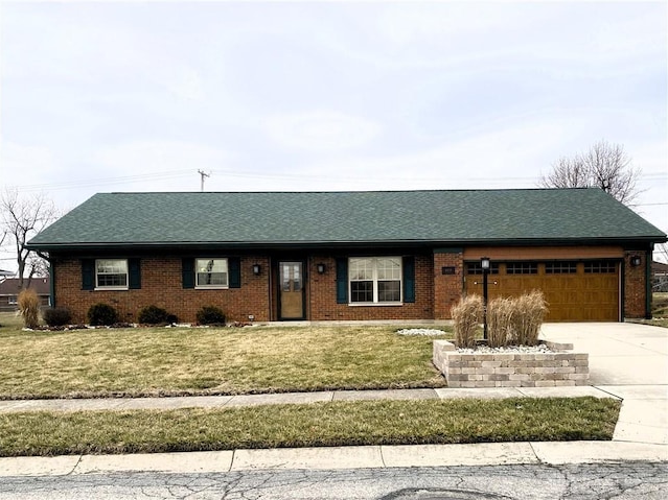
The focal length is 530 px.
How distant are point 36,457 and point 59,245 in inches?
518

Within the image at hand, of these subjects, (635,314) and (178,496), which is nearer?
(178,496)

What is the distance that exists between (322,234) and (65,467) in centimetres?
1293

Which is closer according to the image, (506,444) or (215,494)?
(215,494)

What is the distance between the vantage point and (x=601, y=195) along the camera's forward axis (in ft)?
67.0

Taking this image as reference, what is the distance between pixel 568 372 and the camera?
7.84 meters

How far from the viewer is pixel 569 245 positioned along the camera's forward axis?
17.0 metres

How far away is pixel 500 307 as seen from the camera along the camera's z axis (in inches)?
354

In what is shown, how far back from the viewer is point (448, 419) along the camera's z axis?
6.16 m

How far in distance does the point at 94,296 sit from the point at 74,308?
2.50 feet

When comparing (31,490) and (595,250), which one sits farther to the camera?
(595,250)

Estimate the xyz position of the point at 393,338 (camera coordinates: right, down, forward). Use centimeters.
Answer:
(138, 206, 1226)

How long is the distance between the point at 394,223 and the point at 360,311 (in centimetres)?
333

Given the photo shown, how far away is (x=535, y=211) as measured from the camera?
62.7 feet

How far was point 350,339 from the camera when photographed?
1227cm

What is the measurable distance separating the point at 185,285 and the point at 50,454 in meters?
12.2

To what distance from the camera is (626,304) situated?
17.0 metres

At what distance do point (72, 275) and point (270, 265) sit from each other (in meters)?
6.62

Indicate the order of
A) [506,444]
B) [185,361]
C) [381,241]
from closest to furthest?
[506,444] → [185,361] → [381,241]

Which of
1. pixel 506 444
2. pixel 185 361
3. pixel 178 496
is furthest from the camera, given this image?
pixel 185 361

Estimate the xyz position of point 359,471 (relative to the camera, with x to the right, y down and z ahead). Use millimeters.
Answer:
(237, 2091, 4992)

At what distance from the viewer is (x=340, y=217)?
62.8ft

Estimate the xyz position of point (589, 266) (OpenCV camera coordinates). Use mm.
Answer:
(8284, 544, 17196)
